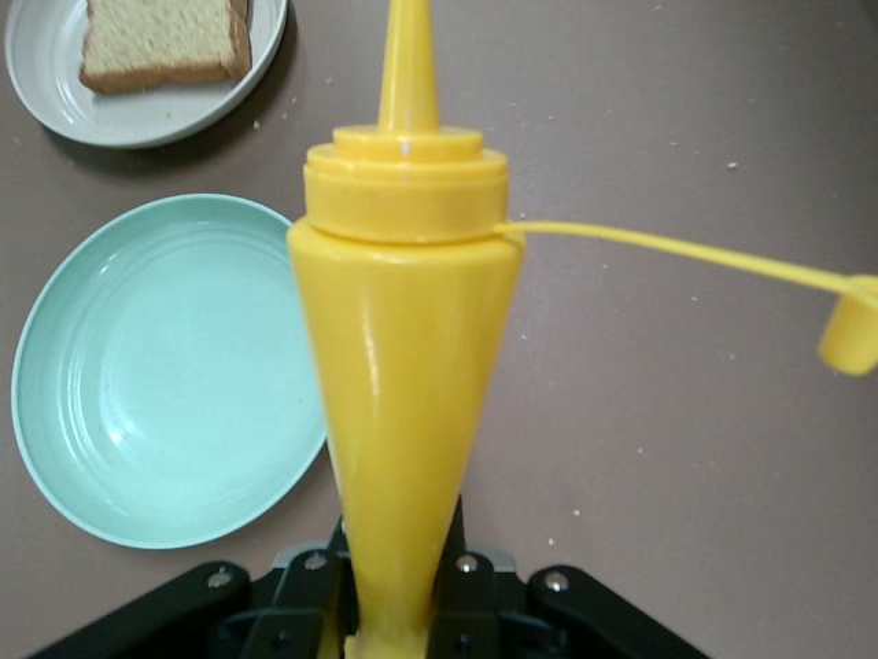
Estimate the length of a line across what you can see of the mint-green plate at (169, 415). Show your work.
Actual span ≈ 19.7 cm
Edges: (131, 211), (190, 544)
Span in the image = √((190 − 131)² + (544 − 211)²) = 338 px
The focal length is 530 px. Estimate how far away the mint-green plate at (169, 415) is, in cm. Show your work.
Depth = focal length × actual span / span in the image = 530 × 19.7 / 338 = 30.9 cm
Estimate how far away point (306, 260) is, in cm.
9.1
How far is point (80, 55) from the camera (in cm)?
37.2
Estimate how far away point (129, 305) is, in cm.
32.7
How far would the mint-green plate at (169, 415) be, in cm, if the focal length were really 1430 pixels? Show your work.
Depth = focal length × actual span / span in the image = 1430 × 19.7 / 338 = 83.3 cm
